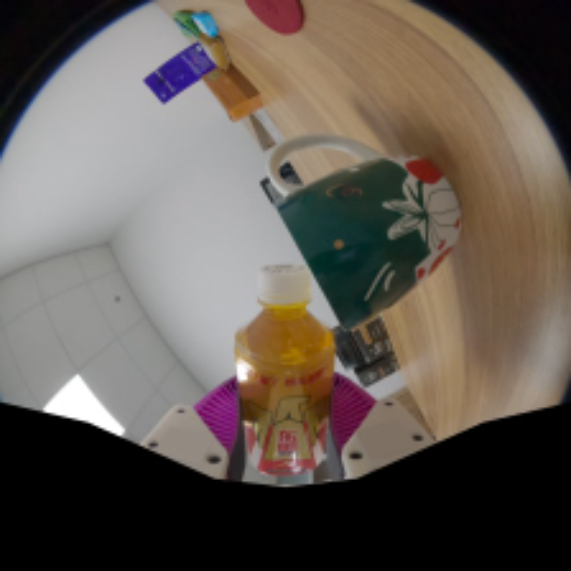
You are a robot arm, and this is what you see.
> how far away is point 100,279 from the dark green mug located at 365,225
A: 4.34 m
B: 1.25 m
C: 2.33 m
C
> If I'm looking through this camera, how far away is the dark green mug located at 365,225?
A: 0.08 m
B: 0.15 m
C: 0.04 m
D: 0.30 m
A
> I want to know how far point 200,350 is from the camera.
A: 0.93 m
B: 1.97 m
B
